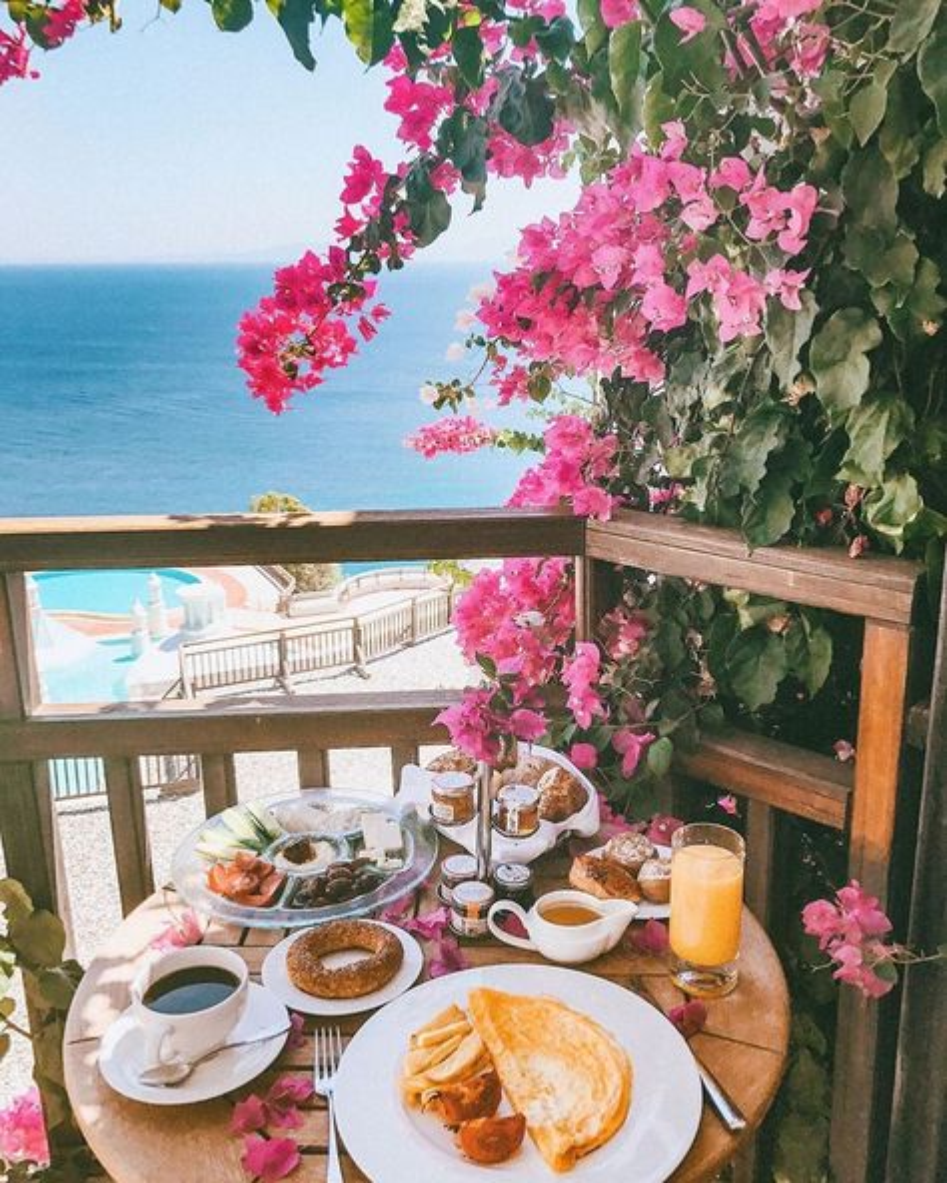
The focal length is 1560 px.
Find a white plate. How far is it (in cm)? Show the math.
Pixel: (436, 1150)
Endpoints: (336, 1094), (696, 1082)
Apparent size = sqrt((696 - 336)^2 + (1094 - 1082)^2) = 360 px
Real size: about 26.5 cm
Distance = focal length * real size / apparent size = 1560 * 26.5 / 360 = 114.8 cm
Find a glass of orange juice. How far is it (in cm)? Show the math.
Pixel: (706, 908)
Endpoints: (704, 996), (708, 822)
Apparent size = sqrt((708 - 704)^2 + (996 - 822)^2) = 174 px
Real size: about 14.7 cm
Distance = focal length * real size / apparent size = 1560 * 14.7 / 174 = 131.8 cm
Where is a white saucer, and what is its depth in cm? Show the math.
Pixel: (206, 1072)
Endpoints: (104, 1078), (288, 1034)
Apparent size = sqrt((288 - 104)^2 + (1078 - 1034)^2) = 189 px
Real size: about 14.6 cm
Distance = focal length * real size / apparent size = 1560 * 14.6 / 189 = 120.5 cm
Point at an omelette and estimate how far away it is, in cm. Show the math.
Pixel: (554, 1072)
Endpoints: (486, 988), (606, 1142)
Apparent size = sqrt((606 - 486)^2 + (1142 - 988)^2) = 195 px
Real size: about 14.6 cm
Distance = focal length * real size / apparent size = 1560 * 14.6 / 195 = 116.8 cm
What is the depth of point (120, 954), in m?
1.382
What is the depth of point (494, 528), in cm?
167.8
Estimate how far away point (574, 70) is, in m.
1.546
